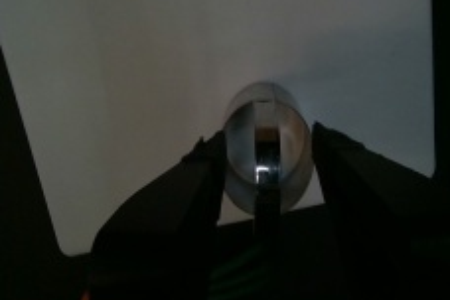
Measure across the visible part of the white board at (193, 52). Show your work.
True size ≈ 27.9 cm
Edges: (7, 56), (429, 47)
Apparent size = √((429 − 7)² + (56 − 47)²) = 422 px
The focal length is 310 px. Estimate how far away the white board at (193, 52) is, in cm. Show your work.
Distance = focal length × true size / apparent size = 310 × 27.9 / 422 = 20.5 cm
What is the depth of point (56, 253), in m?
0.237
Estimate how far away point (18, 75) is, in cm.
20.2
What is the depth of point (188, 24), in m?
0.199
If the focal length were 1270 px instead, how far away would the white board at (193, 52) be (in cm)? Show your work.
Distance = focal length × true size / apparent size = 1270 × 27.9 / 422 = 84.0 cm
